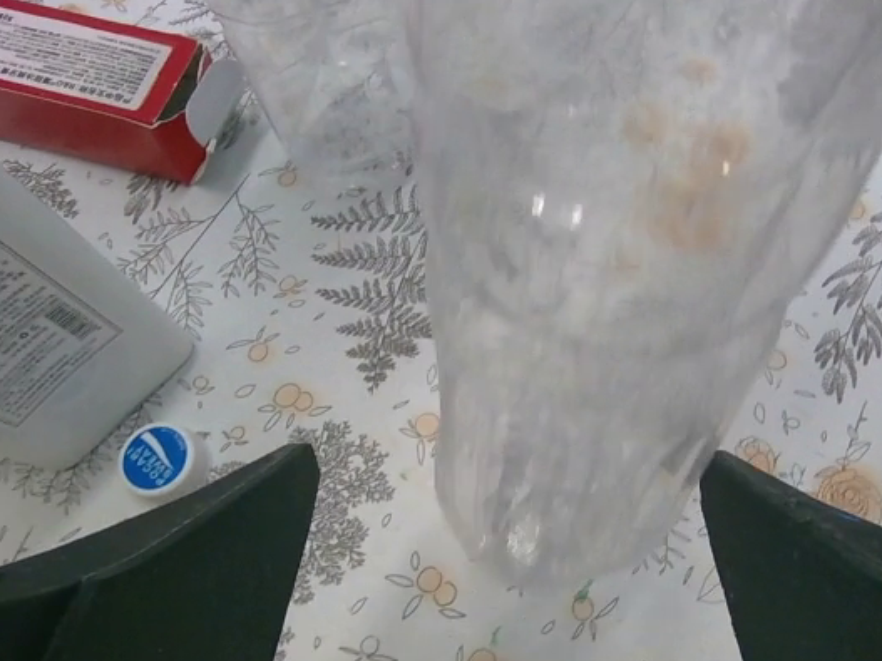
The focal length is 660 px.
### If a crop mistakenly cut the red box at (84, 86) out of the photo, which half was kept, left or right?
Right.

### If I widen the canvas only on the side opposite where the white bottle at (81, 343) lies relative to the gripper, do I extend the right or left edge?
Right.

